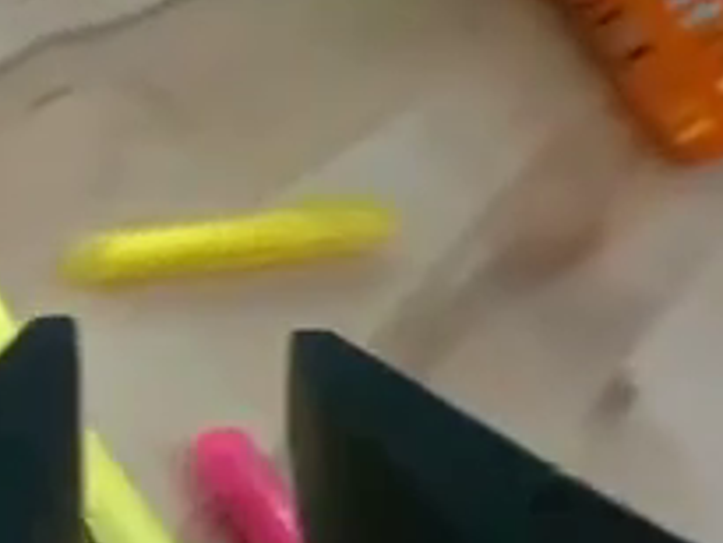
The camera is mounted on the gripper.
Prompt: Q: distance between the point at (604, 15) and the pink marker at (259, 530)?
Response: 21.3 cm

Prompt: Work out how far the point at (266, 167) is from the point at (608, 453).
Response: 11.3 cm

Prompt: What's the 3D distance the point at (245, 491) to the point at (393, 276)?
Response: 7.9 cm

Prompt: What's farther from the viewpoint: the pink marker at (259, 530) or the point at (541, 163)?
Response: The point at (541, 163)

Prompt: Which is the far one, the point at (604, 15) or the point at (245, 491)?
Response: The point at (604, 15)

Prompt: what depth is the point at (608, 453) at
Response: 31.0 cm

